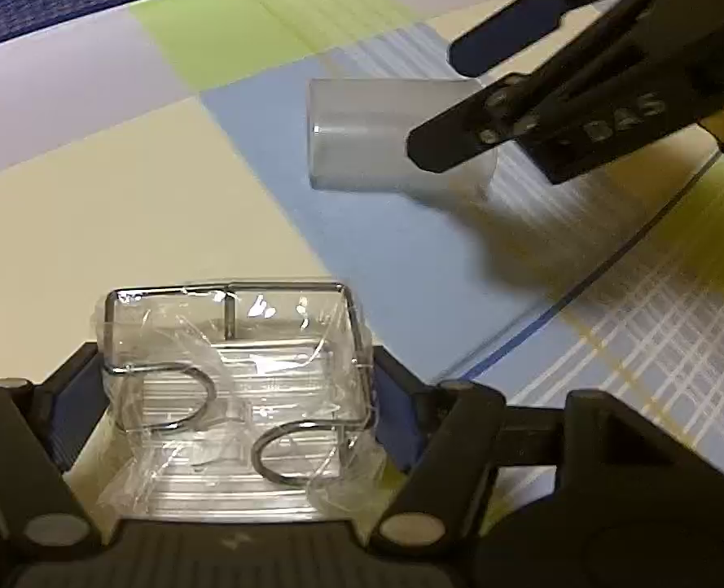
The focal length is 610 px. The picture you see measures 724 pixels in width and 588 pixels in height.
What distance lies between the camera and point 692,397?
0.669 feet

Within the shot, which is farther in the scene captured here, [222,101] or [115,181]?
[222,101]

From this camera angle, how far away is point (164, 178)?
22.5 centimetres

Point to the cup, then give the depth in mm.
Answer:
[359,133], 215 mm

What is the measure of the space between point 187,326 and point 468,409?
0.264ft

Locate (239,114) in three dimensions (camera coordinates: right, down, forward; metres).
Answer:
(-0.053, -0.078, 0.253)

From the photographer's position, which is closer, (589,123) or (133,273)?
(589,123)

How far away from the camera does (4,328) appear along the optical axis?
177 millimetres

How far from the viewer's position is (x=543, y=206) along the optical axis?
0.25 meters

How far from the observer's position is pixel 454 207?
0.24 m

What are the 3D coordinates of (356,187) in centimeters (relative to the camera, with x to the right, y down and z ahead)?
(-0.2, -4.2, 23.7)

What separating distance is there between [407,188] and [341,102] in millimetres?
43

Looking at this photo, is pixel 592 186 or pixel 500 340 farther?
pixel 592 186

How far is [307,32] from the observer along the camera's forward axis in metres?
0.30

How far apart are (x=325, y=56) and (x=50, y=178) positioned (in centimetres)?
14.8

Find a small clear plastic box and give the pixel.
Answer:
(237, 345)

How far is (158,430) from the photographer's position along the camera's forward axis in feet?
0.46

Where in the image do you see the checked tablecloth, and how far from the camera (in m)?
[9, 182], 0.211 m

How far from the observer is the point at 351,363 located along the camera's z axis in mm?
151

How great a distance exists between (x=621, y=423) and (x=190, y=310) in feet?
0.35
